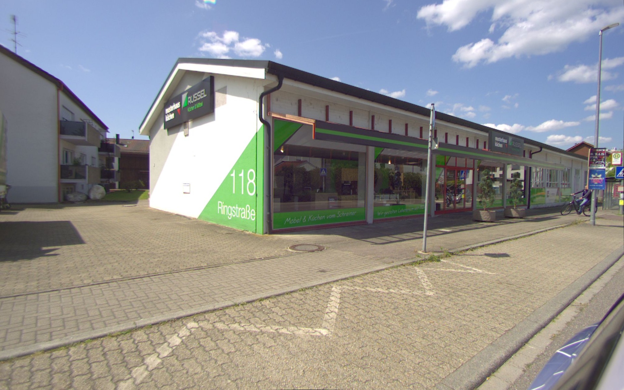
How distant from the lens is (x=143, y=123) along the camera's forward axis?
17.5 metres

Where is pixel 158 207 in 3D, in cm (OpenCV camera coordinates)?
(-769, 79, 1662)

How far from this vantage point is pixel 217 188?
36.4 feet

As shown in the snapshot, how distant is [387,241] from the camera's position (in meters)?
7.75

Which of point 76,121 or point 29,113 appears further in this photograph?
point 76,121

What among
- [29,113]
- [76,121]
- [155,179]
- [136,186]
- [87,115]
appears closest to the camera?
[155,179]

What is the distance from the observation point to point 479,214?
13182 mm

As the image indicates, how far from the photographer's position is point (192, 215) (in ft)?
42.3

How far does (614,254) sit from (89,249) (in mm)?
11528

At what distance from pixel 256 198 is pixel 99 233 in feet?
13.9

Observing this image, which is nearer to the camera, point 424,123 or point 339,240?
point 339,240

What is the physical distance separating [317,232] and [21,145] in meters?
20.9

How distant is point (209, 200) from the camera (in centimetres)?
1164

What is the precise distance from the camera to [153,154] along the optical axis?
17.3m

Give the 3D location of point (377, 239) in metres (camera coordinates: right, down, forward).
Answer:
(1.72, 1.16, 8.01)

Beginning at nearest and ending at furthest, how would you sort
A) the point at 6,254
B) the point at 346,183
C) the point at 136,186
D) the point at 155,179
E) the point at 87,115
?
1. the point at 6,254
2. the point at 346,183
3. the point at 155,179
4. the point at 87,115
5. the point at 136,186

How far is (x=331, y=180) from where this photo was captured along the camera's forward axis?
45.4ft

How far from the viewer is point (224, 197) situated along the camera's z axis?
35.1ft

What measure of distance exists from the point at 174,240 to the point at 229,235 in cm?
143

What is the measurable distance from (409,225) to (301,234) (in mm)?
4473

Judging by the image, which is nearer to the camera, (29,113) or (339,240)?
(339,240)

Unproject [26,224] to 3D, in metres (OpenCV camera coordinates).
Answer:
(-9.19, 1.04, 10.55)

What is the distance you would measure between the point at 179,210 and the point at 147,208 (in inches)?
156
